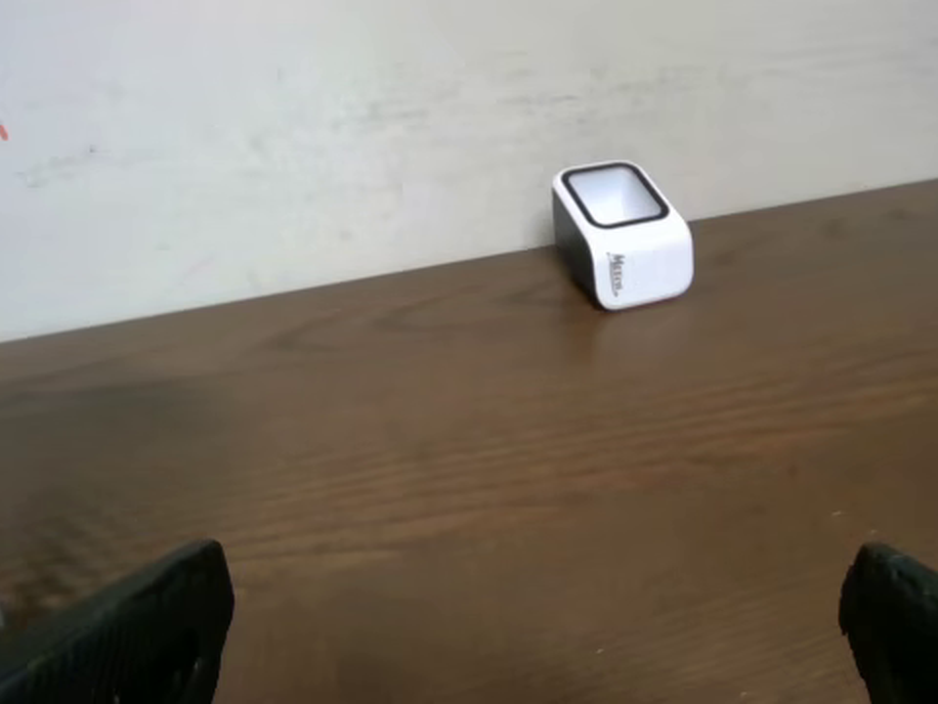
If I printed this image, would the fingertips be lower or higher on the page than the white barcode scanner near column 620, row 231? lower
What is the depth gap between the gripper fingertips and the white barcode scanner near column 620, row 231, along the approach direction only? 41.7 cm
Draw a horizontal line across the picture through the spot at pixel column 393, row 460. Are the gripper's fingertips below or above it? below
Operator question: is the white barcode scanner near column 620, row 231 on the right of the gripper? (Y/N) Y
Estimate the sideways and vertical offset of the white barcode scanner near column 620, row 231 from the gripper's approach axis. right: 6.8 cm, then down: 6.1 cm
